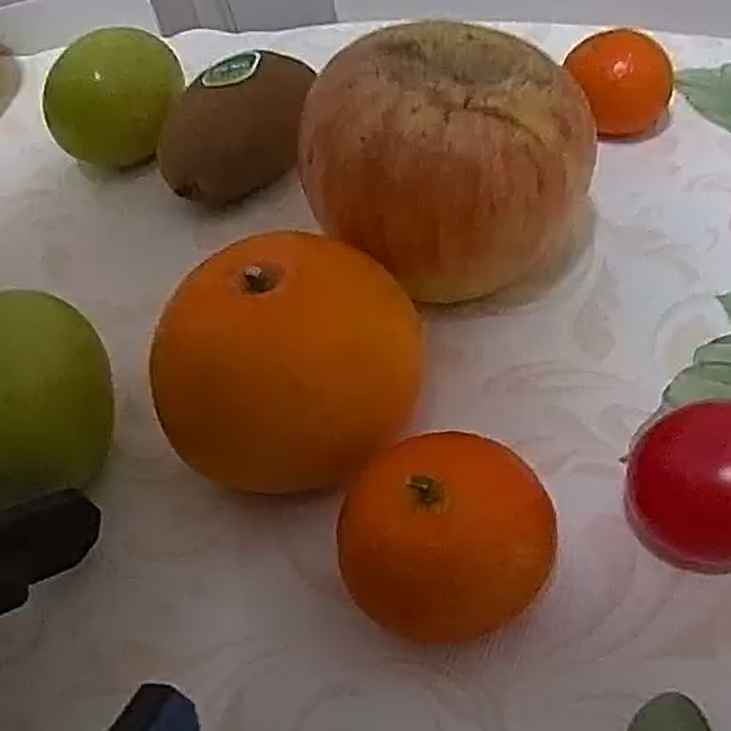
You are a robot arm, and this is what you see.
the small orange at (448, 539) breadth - 3.7 cm
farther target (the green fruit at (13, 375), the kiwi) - the kiwi
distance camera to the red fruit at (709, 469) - 13.5 cm
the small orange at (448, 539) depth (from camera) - 12.8 cm
